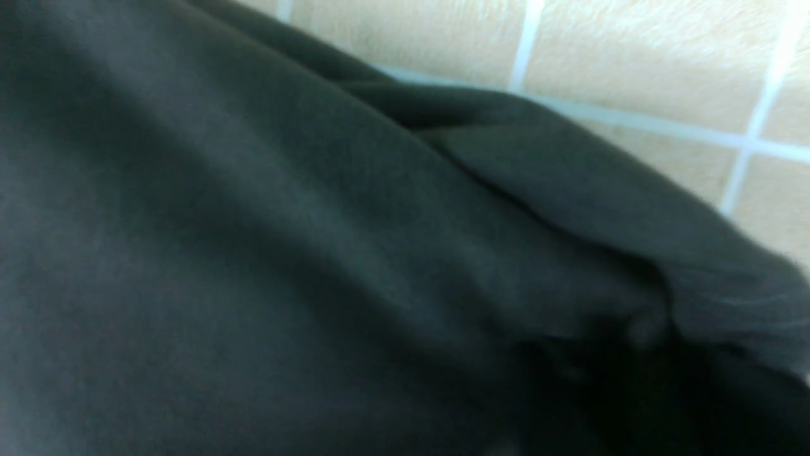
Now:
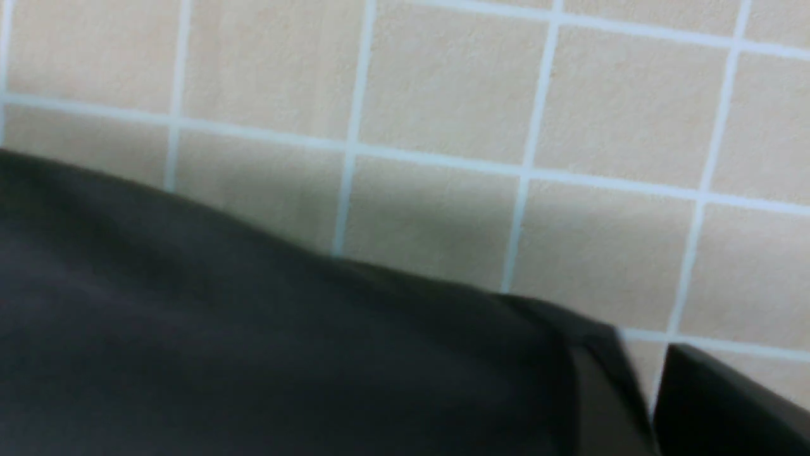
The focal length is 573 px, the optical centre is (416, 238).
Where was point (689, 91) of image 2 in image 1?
out of view
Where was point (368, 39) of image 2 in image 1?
out of view
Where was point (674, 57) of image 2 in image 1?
out of view
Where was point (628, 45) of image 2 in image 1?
out of view
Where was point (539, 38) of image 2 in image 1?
out of view
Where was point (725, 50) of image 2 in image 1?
out of view
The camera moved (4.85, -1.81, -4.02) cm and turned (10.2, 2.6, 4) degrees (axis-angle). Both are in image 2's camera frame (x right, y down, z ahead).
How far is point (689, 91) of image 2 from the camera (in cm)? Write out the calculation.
Match in image 1: out of view, so can't triangulate
Estimated depth ≈ 14.0 cm
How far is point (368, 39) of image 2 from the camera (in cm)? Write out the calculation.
Match in image 1: out of view, so can't triangulate
Estimated depth ≈ 14.2 cm
